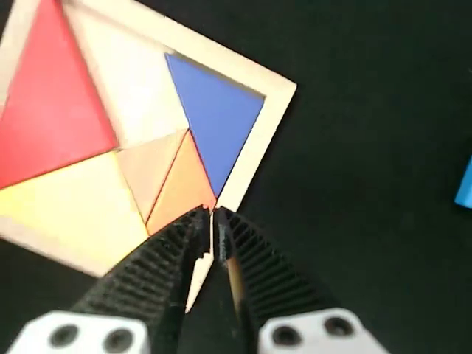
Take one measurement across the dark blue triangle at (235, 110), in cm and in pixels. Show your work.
Real span: about 3.6 cm
Edge pixels: (188, 127), (263, 101)
Span in the image = sqrt((263 - 188)^2 + (127 - 101)^2) = 79 px
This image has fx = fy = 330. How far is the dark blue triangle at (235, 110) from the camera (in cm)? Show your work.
Depth = focal length * real span / span in the image = 330 * 3.6 / 79 = 15.0 cm
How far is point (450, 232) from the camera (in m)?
0.174
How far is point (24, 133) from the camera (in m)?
0.153
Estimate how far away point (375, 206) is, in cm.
16.9
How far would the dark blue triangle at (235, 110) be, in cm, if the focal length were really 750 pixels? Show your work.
Depth = focal length * real span / span in the image = 750 * 3.6 / 79 = 34.2 cm
